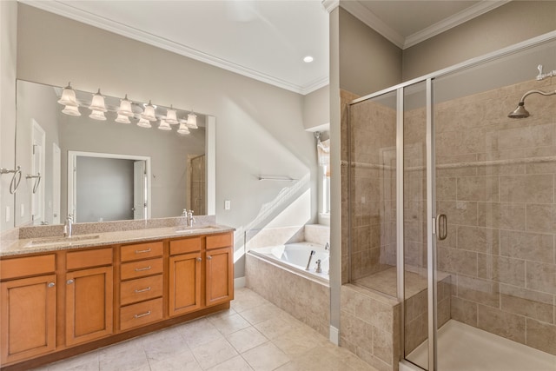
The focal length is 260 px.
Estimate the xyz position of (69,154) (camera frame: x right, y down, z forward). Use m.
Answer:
(-2.00, -0.30, 2.45)

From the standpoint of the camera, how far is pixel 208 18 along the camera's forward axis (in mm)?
2525

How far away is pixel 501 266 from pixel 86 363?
3.36m

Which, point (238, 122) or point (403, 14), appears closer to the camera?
point (403, 14)

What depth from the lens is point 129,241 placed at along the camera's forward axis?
7.27 feet

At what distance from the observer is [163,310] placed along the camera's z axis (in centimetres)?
238

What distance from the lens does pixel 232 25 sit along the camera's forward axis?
263cm

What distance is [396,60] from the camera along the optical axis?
9.18ft

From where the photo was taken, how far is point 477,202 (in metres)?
2.12

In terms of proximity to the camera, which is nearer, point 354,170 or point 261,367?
point 261,367

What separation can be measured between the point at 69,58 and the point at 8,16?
1.58 ft

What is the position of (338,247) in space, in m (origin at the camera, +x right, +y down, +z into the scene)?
(0.53, 0.55, 2.26)

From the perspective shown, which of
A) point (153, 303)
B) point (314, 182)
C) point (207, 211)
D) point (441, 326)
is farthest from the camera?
point (314, 182)

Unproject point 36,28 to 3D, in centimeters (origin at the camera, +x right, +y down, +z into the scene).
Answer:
(-216, -141, 229)

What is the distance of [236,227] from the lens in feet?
11.4

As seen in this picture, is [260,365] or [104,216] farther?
[104,216]

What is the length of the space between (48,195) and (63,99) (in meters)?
0.89

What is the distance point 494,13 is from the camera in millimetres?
2229

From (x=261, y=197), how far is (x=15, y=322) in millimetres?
2616

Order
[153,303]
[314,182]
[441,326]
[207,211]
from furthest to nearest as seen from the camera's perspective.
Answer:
[314,182], [207,211], [153,303], [441,326]

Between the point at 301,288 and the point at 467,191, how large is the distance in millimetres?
1705

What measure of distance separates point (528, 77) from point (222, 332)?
319 centimetres

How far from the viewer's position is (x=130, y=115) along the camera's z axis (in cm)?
274
